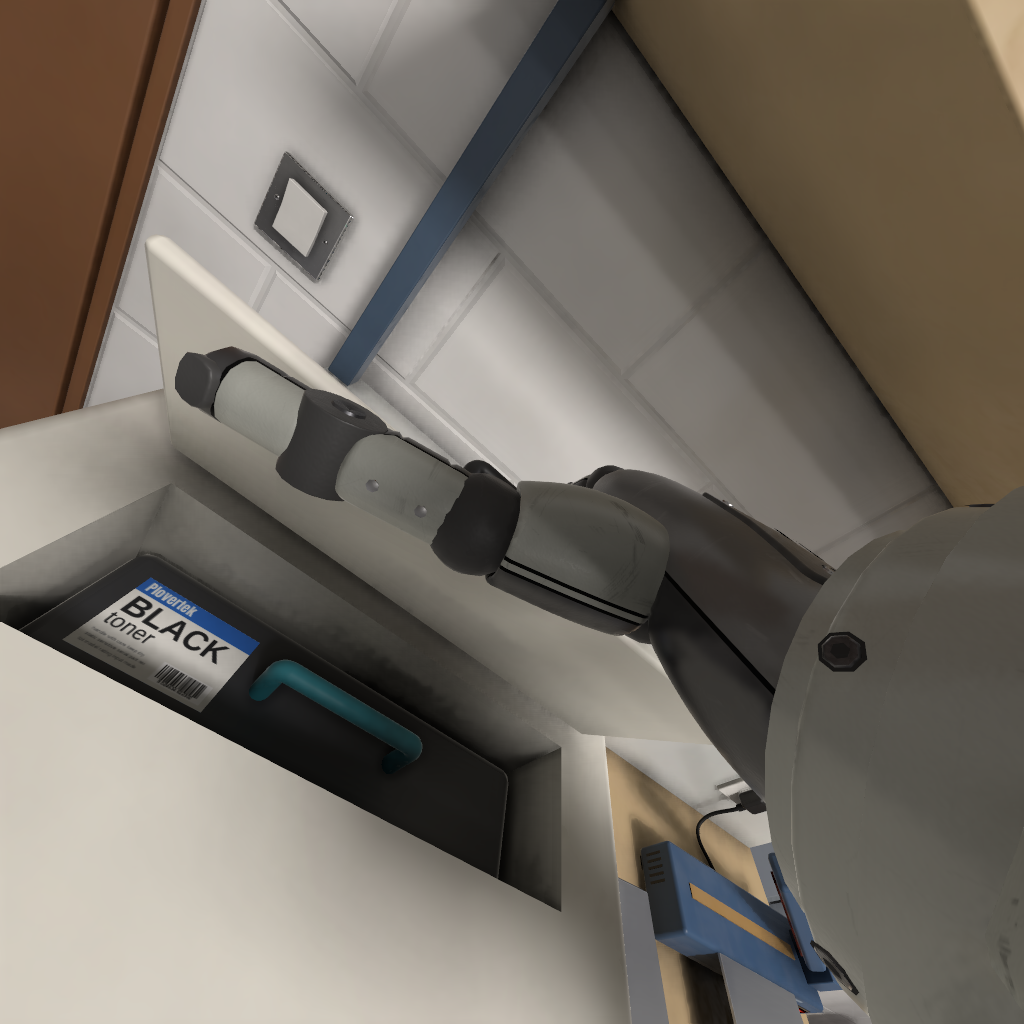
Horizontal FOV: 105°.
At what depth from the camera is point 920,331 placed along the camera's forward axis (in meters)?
0.321

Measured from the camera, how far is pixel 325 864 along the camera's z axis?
14.3 centimetres

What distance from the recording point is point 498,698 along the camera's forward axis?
0.249 m

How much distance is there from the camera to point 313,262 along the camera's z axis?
46.3 centimetres

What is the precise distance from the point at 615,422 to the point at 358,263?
0.370 m

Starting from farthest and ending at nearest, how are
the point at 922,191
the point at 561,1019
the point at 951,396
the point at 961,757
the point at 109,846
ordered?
1. the point at 951,396
2. the point at 922,191
3. the point at 561,1019
4. the point at 109,846
5. the point at 961,757

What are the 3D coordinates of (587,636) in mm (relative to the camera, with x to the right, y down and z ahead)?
(33, 54, 171)

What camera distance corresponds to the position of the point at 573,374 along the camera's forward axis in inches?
19.75

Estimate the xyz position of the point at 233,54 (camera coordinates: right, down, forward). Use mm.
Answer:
(-276, -453, 390)

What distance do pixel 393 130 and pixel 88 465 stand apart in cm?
44.6

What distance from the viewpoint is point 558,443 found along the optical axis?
1.800ft

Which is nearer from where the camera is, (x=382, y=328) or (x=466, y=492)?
(x=466, y=492)

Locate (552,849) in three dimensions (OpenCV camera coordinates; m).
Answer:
(0.022, 0.186, 0.217)

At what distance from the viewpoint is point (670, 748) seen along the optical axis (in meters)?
0.688

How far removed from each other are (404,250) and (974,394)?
0.531m

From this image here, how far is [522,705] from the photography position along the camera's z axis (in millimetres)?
260

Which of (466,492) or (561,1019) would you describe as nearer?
(466,492)

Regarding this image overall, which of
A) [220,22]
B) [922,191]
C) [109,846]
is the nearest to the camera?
[109,846]

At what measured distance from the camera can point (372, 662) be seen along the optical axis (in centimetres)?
24.0

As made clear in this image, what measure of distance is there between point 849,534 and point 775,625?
0.688m

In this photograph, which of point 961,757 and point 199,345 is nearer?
point 961,757

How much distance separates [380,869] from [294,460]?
17.3 cm

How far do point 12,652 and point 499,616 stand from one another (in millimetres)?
164
